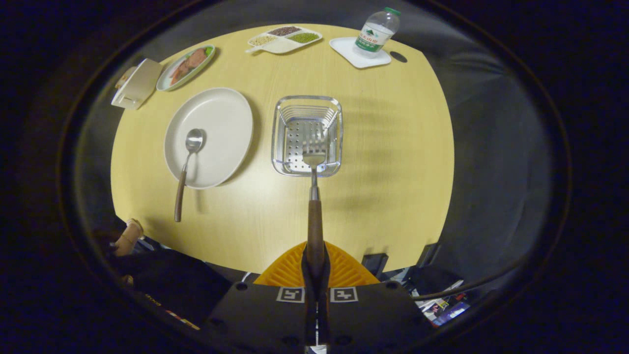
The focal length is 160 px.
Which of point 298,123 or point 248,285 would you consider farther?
point 298,123

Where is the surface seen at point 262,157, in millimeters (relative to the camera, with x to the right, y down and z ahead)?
(-95, -52, 263)

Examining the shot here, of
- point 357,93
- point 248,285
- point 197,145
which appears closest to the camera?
point 248,285

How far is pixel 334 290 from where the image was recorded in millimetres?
64

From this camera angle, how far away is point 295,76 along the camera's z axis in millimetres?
252

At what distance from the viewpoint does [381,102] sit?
270mm

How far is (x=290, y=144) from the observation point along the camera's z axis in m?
0.251

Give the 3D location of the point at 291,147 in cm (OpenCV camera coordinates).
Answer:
(-4.2, -6.6, 25.2)

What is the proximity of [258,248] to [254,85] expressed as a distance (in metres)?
0.369

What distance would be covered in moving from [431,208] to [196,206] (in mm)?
506

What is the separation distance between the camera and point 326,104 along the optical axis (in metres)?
0.263

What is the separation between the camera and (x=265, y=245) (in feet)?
0.894

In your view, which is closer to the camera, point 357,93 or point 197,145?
point 197,145

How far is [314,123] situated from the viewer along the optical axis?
9.89 inches

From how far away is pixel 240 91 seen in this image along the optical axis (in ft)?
0.807

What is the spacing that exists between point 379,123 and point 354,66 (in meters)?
0.171

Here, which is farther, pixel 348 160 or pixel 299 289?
pixel 348 160

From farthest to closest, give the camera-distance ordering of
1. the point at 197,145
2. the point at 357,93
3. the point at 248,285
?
the point at 357,93 → the point at 197,145 → the point at 248,285

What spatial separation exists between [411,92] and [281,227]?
443 millimetres

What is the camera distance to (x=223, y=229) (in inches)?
10.32

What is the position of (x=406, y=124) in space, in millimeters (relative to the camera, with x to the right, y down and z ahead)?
(184, -141, 278)

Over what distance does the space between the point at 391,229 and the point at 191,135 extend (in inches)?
18.08

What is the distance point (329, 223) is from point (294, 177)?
0.112 meters
